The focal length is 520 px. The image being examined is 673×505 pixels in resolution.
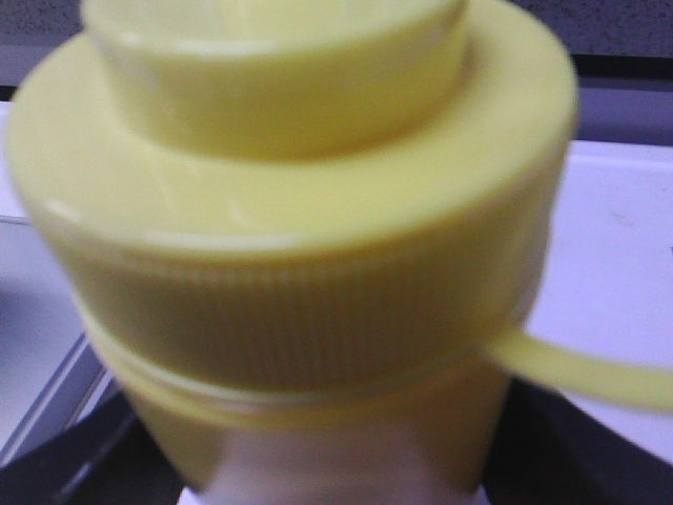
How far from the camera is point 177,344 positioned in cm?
4.9

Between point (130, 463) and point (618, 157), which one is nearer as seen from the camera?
point (130, 463)

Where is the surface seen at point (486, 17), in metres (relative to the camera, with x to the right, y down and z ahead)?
(0.018, -0.026, 0.061)

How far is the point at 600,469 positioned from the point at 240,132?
5.0cm

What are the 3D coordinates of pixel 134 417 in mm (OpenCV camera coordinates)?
(-24, 21, 63)

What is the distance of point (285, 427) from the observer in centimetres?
5.4

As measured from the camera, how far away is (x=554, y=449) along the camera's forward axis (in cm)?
6.2

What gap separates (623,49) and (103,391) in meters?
0.30

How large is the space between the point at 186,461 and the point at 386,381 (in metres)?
0.03

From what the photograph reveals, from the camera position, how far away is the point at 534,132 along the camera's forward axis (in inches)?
2.40

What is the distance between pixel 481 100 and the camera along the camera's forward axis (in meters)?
0.05

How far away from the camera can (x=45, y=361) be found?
193mm

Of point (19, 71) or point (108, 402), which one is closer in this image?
point (108, 402)

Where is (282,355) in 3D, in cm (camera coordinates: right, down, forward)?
(-0.5, 1.0, 4.7)

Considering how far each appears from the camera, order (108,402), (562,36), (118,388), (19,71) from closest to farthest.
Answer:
(108,402)
(118,388)
(562,36)
(19,71)

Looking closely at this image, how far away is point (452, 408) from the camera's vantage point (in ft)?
0.20

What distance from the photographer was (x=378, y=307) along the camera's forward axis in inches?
1.75

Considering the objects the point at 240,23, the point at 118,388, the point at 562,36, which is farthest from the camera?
the point at 562,36

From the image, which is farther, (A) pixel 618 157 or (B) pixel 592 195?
(A) pixel 618 157

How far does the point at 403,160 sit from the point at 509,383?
0.04m

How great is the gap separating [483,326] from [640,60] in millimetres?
307

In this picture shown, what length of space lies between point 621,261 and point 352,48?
256mm

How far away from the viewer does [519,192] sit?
2.52 inches
